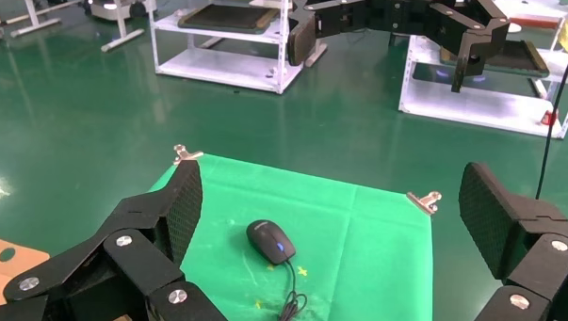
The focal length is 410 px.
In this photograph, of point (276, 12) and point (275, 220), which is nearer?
point (275, 220)

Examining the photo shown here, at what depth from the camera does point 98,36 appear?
11.305 ft

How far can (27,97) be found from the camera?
2539 mm

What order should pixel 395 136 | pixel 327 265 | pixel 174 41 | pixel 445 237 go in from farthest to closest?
pixel 174 41
pixel 395 136
pixel 445 237
pixel 327 265

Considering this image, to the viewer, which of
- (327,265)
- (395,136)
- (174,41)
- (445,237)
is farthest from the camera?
(174,41)

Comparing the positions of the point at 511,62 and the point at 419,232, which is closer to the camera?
the point at 419,232

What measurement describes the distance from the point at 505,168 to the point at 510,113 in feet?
1.888

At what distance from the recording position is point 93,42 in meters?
3.332

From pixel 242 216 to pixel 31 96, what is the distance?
2.266 m

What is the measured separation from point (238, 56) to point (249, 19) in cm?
48.2

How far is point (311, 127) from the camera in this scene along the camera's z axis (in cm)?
232.0

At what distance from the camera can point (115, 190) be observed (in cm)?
183.8

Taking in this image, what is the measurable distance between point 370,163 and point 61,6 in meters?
3.420

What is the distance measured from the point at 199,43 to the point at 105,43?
741mm

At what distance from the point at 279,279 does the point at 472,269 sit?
1.065m

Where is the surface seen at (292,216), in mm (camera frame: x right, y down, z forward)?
(19, 118, 859)

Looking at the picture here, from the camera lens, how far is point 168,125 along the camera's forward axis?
230.9 centimetres

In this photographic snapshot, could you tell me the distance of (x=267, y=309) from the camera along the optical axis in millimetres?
679

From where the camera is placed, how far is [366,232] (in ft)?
2.720

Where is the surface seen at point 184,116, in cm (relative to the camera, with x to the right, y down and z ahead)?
(-57.1, -25.6, 239.2)

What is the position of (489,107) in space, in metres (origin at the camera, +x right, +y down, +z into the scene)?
(1.285, -0.329, 2.475)

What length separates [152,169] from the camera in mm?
1971

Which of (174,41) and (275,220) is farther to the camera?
(174,41)
